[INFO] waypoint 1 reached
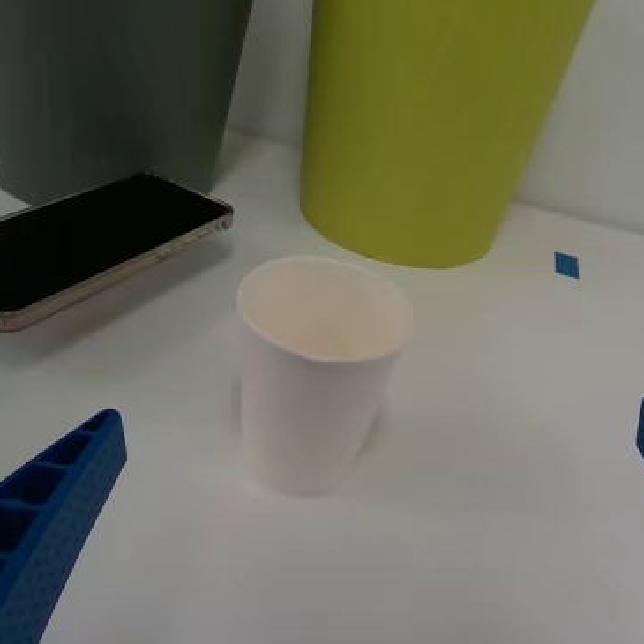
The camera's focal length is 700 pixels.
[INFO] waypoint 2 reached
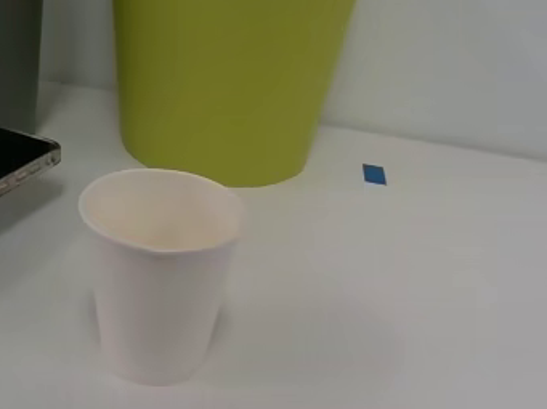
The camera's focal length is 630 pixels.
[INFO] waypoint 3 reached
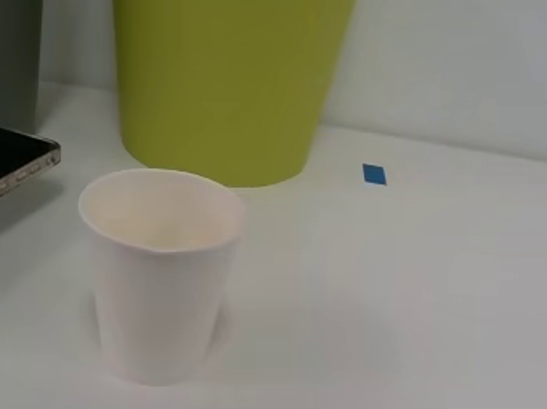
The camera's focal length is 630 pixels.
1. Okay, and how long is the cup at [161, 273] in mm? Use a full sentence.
The object referred to as the cup at [161, 273] is roughly 100mm long.
